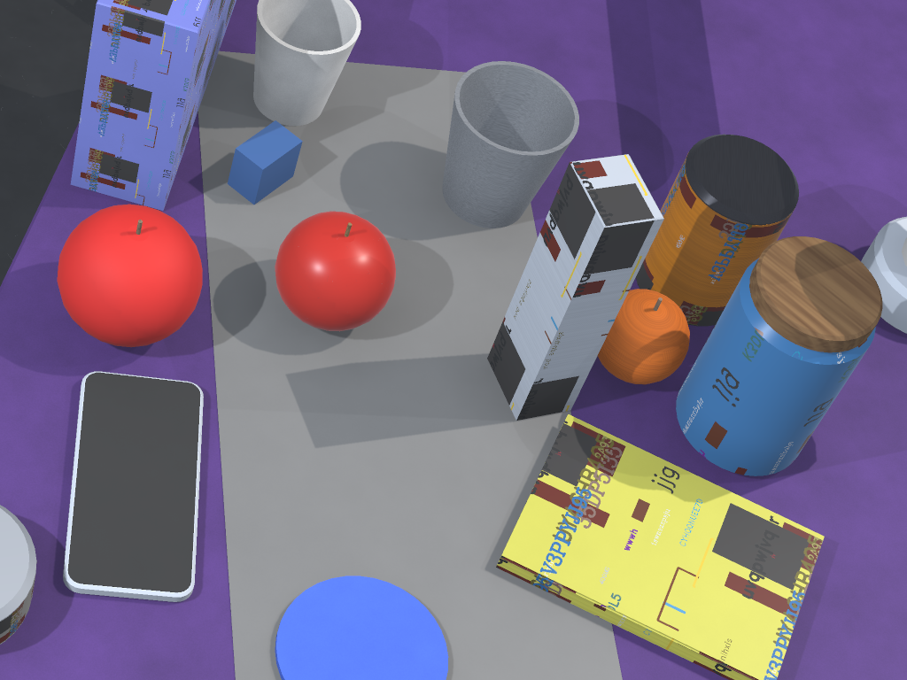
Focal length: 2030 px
The distance from the camera to the box near 574,284 is 1.1 meters.
The distance from the camera to pixel 724,189 is 1.2 meters.
The distance from the camera to the book near 663,553 is 1.2 meters.
The distance from the camera to pixel 682,530 is 1.2 meters.
